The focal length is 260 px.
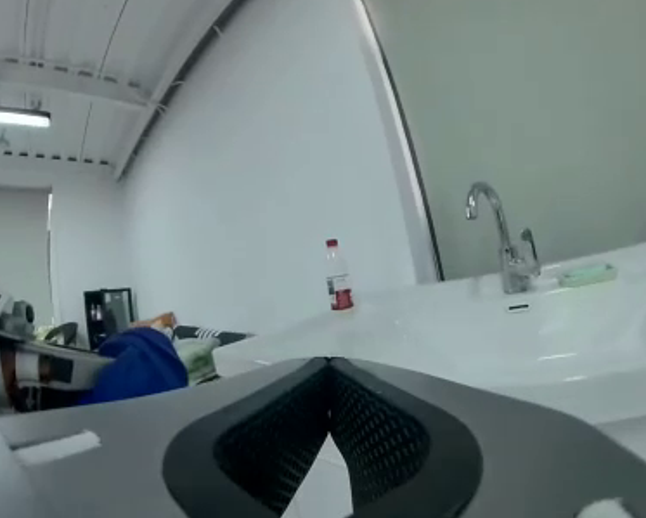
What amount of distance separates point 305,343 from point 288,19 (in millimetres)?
1472

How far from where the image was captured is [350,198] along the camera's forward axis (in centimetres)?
86.7

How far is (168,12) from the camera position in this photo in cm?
124.6

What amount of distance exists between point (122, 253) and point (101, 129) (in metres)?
1.706

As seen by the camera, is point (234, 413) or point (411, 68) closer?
point (234, 413)

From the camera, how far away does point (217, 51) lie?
1.450 m

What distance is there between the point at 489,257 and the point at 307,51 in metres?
1.125

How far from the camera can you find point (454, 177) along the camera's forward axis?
2.641ft

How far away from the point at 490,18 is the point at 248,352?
128.1 cm

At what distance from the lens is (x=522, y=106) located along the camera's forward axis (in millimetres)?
626

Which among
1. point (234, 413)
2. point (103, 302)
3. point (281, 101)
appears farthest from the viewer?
point (103, 302)

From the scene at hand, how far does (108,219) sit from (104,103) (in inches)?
76.38

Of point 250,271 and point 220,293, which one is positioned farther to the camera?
point 220,293

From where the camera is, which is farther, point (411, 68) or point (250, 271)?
point (250, 271)

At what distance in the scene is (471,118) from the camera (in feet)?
2.412

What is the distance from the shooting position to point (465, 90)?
73.0cm

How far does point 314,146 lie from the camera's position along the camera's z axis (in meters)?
0.954

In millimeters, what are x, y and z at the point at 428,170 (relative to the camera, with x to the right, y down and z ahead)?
(380, -311, 857)

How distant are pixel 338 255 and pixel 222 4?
1.835 meters

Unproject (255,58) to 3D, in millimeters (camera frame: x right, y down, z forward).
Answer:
(-389, -1103, 1178)

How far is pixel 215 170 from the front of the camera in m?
1.450

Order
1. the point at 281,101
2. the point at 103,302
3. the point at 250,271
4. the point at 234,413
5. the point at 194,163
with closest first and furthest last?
the point at 234,413 < the point at 281,101 < the point at 250,271 < the point at 194,163 < the point at 103,302

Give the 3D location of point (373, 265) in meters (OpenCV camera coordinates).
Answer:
(0.161, 0.024, 0.832)
